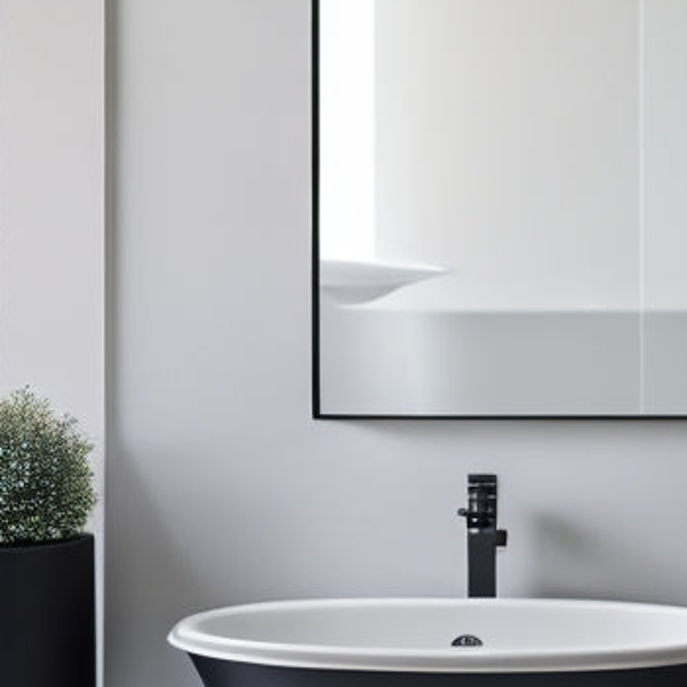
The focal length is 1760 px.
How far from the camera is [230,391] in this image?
2180mm

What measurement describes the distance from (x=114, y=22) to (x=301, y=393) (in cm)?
51

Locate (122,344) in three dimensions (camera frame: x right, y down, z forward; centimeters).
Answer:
(-27, 0, 219)

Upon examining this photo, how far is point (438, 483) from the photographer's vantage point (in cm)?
216

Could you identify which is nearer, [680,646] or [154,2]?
[680,646]

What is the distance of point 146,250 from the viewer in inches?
85.9

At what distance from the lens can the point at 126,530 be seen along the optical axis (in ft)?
7.20

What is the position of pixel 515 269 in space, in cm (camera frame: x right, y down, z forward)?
(21, -9, 214)

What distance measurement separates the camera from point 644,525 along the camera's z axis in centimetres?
214

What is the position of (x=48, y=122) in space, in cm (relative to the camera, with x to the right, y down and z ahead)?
(-36, -27, 217)

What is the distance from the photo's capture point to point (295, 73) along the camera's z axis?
2.16 m

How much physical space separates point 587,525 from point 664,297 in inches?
11.5

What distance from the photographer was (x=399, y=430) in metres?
2.16

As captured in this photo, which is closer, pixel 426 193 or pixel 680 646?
pixel 680 646

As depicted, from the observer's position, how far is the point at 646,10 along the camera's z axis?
2113 millimetres

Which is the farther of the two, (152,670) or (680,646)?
(152,670)

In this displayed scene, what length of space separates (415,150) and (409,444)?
360mm

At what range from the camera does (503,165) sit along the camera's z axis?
2138 millimetres

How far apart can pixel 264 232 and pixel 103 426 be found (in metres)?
0.31

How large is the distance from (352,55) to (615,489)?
2.03 feet

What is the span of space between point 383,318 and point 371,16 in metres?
0.37
